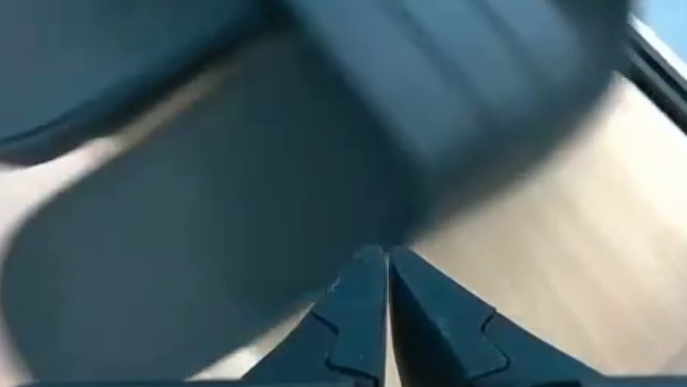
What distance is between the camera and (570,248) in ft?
0.677

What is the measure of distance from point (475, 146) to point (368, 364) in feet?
0.349

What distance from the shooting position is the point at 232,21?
20.5 cm

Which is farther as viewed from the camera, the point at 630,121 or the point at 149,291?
the point at 630,121

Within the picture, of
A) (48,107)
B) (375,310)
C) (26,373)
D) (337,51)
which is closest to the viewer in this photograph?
(375,310)

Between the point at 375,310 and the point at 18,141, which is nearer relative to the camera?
the point at 375,310

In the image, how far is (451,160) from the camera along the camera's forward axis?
0.151 metres

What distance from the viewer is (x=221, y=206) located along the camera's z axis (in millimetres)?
194

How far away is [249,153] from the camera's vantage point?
0.197m

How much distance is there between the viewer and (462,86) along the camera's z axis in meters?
0.154

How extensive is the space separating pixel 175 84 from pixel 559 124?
5.80 inches

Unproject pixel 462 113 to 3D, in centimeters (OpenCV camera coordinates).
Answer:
(3.5, -2.4, 15.2)

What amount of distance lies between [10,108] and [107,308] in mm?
89

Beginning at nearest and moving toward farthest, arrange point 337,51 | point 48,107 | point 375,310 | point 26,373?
1. point 375,310
2. point 337,51
3. point 26,373
4. point 48,107

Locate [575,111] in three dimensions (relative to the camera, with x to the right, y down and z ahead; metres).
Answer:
(0.079, -0.028, 0.172)

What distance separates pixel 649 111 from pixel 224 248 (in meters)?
0.185

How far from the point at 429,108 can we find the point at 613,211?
108mm

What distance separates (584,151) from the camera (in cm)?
21.5

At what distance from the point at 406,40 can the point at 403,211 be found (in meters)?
0.062

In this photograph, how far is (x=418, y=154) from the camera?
0.148 meters

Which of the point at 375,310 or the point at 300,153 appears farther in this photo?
the point at 300,153

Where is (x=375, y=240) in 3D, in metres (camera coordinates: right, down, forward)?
(0.012, 0.017, 0.188)

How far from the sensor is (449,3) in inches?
6.38
